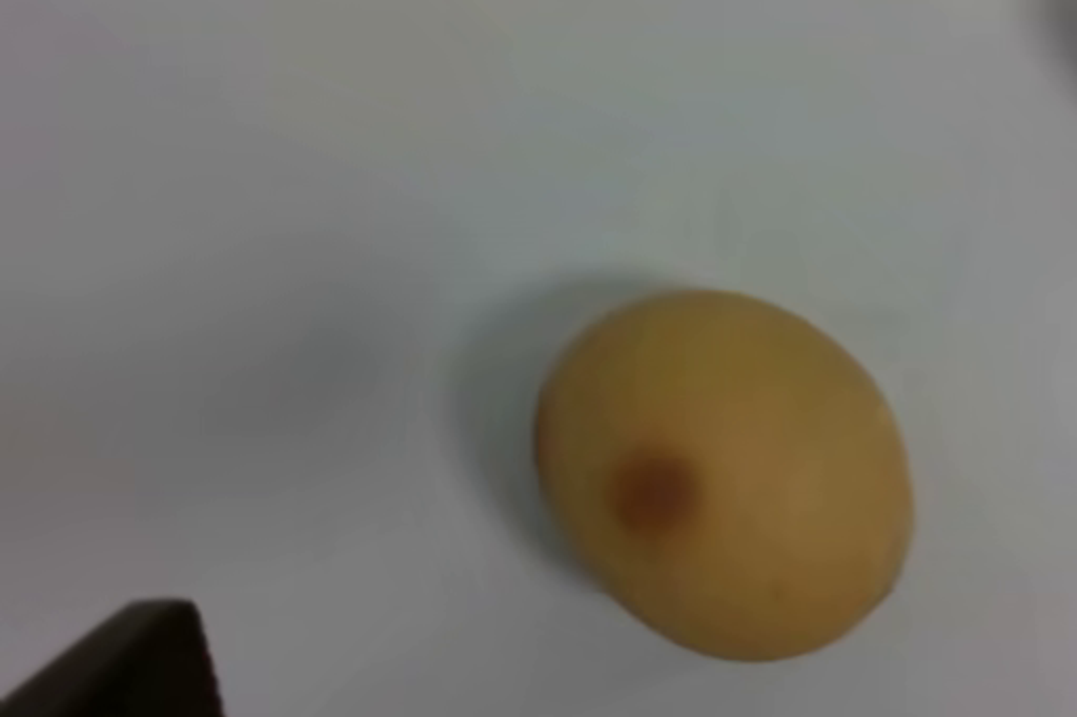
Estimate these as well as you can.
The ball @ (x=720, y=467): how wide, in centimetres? 7.8 cm
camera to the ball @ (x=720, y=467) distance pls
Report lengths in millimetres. 233 mm
